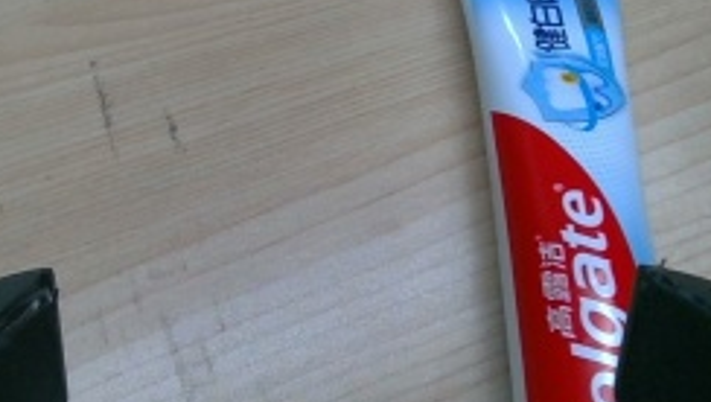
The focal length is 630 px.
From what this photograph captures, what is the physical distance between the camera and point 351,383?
18.1 cm

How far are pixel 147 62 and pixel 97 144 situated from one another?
36mm

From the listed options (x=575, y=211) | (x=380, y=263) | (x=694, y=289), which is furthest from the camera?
(x=380, y=263)

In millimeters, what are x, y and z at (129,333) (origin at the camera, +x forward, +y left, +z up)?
(183, 69, -40)

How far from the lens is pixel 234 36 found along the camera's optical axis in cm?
22.8

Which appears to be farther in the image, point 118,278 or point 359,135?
point 359,135

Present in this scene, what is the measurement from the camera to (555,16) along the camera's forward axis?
0.212 meters

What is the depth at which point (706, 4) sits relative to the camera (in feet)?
0.793

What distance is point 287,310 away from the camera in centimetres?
18.8

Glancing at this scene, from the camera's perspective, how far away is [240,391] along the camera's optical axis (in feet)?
0.583

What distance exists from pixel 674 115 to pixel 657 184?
0.027 meters

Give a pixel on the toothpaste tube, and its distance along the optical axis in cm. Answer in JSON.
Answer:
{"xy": [563, 234], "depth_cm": 17.1}

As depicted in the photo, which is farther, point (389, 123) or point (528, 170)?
point (389, 123)

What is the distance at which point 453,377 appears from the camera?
18.3 cm

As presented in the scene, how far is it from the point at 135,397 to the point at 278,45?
0.425 ft

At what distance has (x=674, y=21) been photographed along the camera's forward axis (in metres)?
0.238

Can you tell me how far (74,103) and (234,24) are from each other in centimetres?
6.4

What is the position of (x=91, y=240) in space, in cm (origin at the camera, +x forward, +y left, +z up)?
(19.4, 8.5, -1.2)
